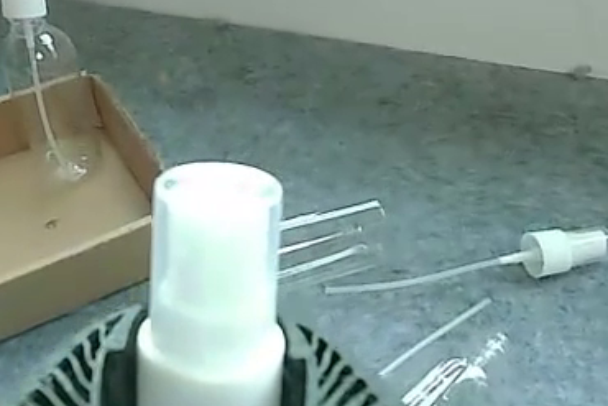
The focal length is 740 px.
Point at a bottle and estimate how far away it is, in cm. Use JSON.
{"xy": [56, 104], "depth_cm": 41.8}
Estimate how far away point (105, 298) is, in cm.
38.7
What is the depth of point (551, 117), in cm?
46.7
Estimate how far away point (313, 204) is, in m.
0.429
